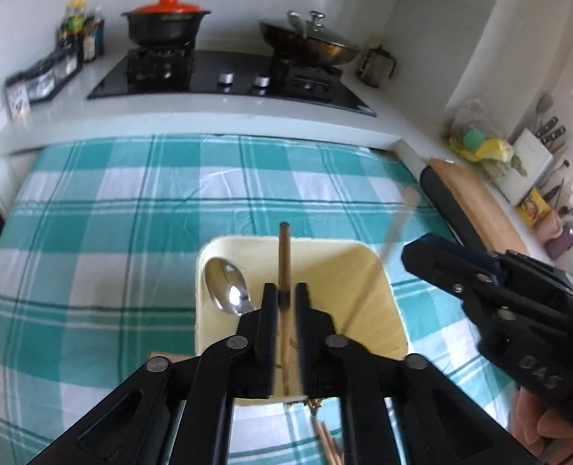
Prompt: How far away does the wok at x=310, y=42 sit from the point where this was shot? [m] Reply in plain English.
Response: The range from the camera to the wok at x=310, y=42 is 0.525 m.

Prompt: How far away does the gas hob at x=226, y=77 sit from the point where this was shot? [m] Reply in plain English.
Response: The range from the camera to the gas hob at x=226, y=77 is 0.519 m.

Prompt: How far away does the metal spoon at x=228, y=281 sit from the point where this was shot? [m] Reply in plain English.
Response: The range from the camera to the metal spoon at x=228, y=281 is 0.204 m.

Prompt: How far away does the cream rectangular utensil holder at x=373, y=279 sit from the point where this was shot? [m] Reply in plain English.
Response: The range from the camera to the cream rectangular utensil holder at x=373, y=279 is 0.226 m.

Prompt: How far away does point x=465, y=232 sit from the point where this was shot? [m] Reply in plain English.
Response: The range from the camera to point x=465, y=232 is 0.456 m.

